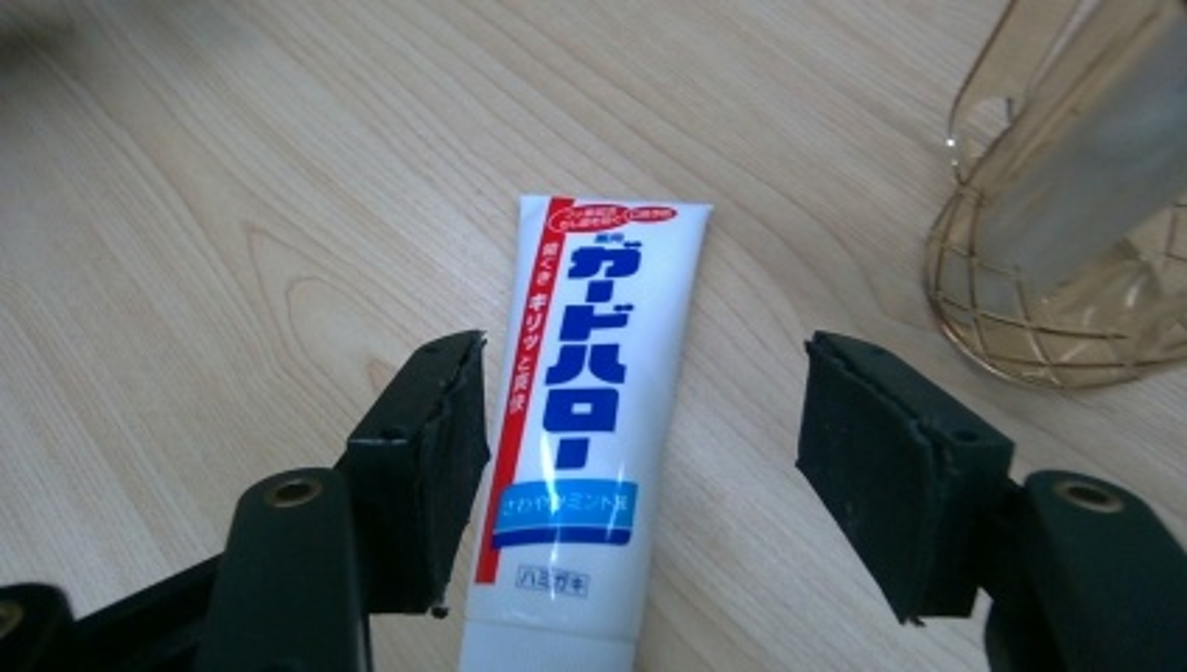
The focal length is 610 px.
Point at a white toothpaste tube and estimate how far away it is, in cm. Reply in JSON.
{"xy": [608, 250], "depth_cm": 17.6}
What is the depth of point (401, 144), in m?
0.22
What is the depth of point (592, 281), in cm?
17.0
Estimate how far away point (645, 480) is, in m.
0.15
